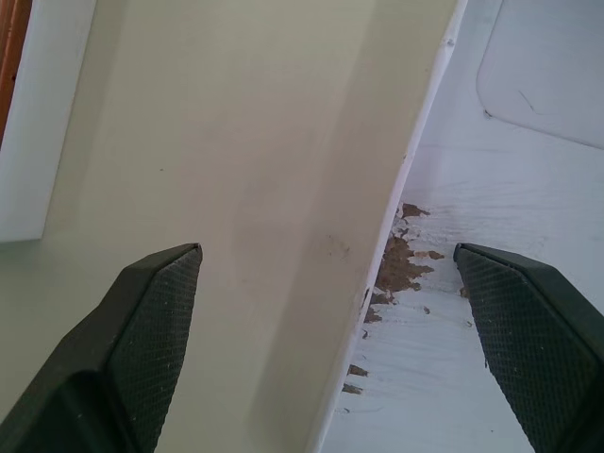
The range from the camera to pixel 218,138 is 4 in.
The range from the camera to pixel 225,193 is 4 in.
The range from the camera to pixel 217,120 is 4 in.
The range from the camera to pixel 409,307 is 4 in.
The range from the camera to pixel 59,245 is 5 in.
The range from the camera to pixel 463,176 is 4 in.
